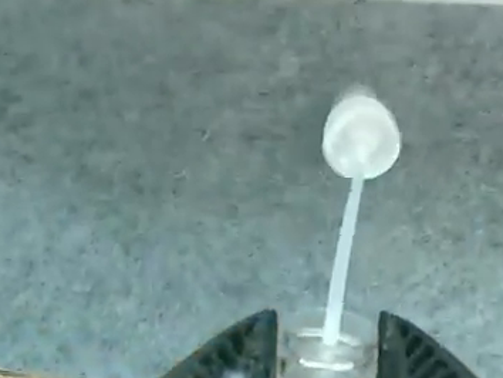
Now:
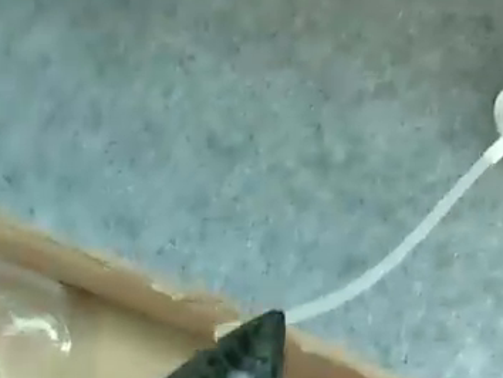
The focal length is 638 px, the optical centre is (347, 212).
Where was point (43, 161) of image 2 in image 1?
[88, 330]
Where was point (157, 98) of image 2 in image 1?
[173, 260]
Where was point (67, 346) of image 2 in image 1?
out of view
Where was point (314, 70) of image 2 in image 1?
[297, 211]
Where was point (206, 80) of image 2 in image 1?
[211, 237]
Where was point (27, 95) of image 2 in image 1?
[70, 279]
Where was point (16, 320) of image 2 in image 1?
out of view
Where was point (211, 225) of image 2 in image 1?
hidden
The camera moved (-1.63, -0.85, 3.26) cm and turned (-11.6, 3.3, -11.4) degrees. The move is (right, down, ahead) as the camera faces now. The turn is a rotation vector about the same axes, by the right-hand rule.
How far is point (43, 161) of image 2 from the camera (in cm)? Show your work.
In image 1: (88, 330)
Lens distortion: small
With the camera's turn undone = (88, 330) rotated by (11.6, -3.3, 11.4) degrees = (41, 144)
Disparity in y = 144 - 161 = -17 px
Pixels from centre = 144 - 212 = -68 px
Depth = (focal length · move down - pixels from centre · move ahead) / disparity = (638 · (-0.85) - (-68) · 3.26) / (-17) = (-542.3 - (-221.68)) / (-17) = -320.62 / (-17) = 18.9 cm
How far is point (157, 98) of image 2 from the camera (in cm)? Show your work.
In image 1: (173, 260)
Lens distortion: small
With the camera's turn undone = (173, 260) rotated by (11.6, -3.3, 11.4) degrees = (138, 91)
Disparity in x = 138 - 157 = -19 px
Pixels from centre = 138 - 347 = -209 px
Depth = (focal length · move right - pixels from centre · move ahead) / disparity = (638 · (-1.63) - (-209) · 3.26) / (-19) = (-1039.94 - (-681.34)) / (-19) = -358.6 / (-19) = 18.9 cm
